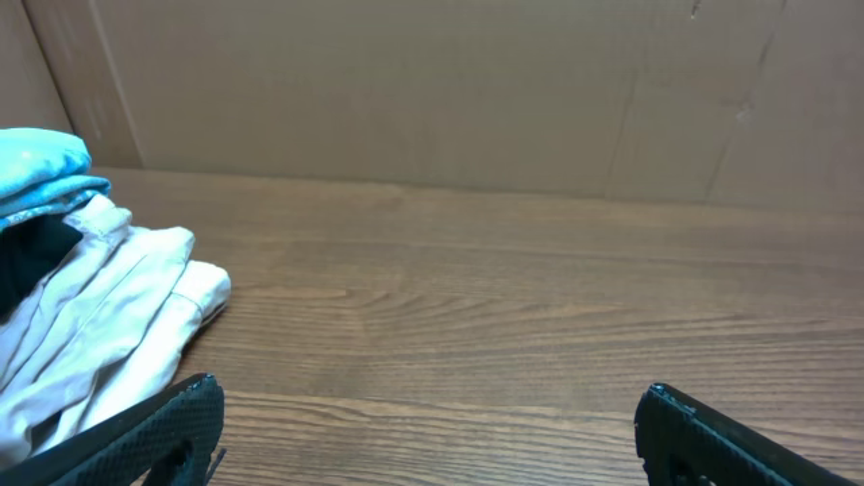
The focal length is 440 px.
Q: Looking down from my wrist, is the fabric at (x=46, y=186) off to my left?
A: yes
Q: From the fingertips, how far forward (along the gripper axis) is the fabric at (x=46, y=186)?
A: 0.197 m
